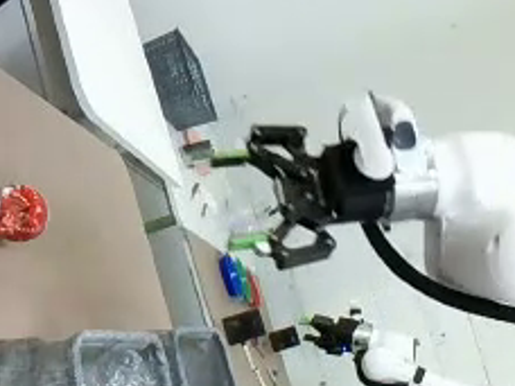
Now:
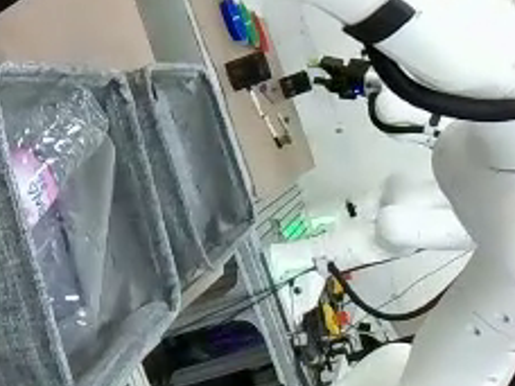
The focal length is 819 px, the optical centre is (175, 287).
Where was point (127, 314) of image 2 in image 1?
out of view
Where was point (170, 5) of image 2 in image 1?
[174, 258]
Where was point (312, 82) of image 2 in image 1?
[302, 338]
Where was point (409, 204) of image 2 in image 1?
out of view
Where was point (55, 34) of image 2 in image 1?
[91, 294]
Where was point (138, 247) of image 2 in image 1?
out of view
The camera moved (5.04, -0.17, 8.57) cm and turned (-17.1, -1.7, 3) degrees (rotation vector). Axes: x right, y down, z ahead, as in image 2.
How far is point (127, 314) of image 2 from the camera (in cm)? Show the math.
Match in image 1: out of view, so can't triangulate
Estimated depth ~ 71.5 cm
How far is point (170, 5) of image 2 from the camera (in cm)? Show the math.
Match in image 1: (174, 258)
Lens distortion: too large to triangulate
Estimated depth ~ 189.1 cm
